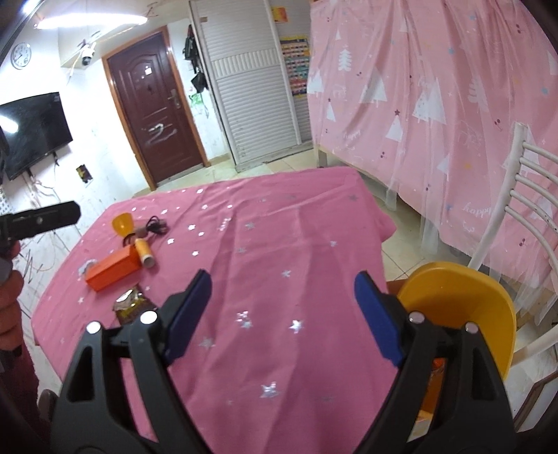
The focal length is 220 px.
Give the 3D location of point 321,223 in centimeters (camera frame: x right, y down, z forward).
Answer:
(4.0, 0.4, 21.9)

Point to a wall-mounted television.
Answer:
(31, 133)

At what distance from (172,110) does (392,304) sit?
288.2 centimetres

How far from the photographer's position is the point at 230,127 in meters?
1.98

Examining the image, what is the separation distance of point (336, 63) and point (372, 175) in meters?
0.81

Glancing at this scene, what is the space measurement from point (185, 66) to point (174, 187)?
1512 millimetres

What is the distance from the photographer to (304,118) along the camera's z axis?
2.20 meters

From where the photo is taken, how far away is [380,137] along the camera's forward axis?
1070mm

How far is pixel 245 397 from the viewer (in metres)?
0.10

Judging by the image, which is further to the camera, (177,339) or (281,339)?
(281,339)

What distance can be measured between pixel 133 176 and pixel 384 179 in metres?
2.90

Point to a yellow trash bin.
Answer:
(464,311)

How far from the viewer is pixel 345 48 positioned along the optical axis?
100.3 cm

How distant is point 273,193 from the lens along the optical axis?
283 millimetres

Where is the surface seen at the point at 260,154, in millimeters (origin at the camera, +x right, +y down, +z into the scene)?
(-248, -712, 2244)

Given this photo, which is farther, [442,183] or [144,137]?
[144,137]

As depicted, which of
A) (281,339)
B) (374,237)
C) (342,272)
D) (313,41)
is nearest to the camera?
(281,339)

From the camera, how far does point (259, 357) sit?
12.5 centimetres

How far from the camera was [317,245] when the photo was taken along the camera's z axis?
0.20 meters
